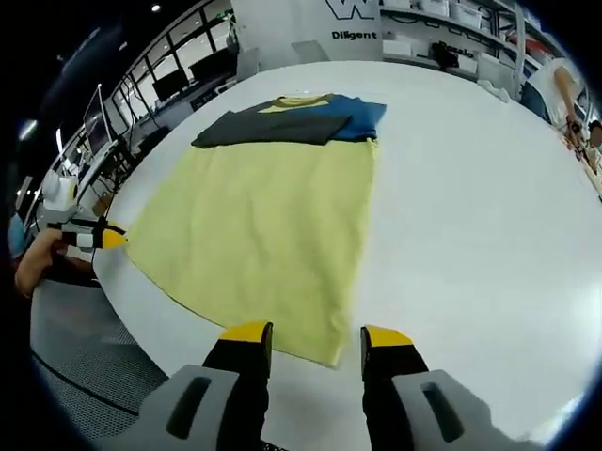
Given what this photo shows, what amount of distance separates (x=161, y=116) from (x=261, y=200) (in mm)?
2605

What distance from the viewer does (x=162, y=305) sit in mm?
153

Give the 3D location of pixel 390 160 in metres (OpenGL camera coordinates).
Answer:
(0.090, 0.087, -0.204)

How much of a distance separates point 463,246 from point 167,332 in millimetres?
281

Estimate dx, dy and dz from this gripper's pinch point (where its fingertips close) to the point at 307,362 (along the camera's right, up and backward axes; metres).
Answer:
(-0.015, -0.029, 0.014)

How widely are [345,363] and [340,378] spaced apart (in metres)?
0.011

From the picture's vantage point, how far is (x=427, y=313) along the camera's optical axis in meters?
0.115

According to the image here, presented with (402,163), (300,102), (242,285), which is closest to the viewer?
(242,285)

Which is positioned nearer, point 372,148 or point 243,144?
point 372,148

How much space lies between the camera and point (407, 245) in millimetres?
146

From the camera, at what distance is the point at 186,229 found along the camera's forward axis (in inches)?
7.89

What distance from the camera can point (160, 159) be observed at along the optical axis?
0.376 m

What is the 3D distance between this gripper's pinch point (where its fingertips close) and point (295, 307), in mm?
24

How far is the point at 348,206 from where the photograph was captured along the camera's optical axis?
17.6 centimetres

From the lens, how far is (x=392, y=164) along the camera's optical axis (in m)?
0.199

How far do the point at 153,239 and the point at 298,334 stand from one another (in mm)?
232

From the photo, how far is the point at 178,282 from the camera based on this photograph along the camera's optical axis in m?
0.163

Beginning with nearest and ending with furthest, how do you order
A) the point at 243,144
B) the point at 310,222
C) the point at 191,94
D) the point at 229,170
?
the point at 310,222, the point at 229,170, the point at 243,144, the point at 191,94

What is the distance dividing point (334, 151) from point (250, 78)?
0.959 metres

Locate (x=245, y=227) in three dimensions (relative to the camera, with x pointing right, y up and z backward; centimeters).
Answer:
(-6.5, 0.8, -18.4)

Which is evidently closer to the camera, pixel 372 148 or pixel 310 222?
pixel 310 222

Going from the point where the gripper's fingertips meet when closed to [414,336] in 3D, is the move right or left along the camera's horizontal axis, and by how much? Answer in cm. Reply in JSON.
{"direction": "right", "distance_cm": 5.8}

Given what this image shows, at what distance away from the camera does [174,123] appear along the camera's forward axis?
63.91 inches

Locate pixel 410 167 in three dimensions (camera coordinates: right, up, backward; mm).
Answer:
(110, 76, -193)

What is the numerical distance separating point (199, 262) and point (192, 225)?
0.186 feet

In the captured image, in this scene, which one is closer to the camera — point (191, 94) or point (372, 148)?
point (372, 148)

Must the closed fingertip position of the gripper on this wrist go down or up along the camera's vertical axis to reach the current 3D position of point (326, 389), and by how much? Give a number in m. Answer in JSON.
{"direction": "down", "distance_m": 0.045}
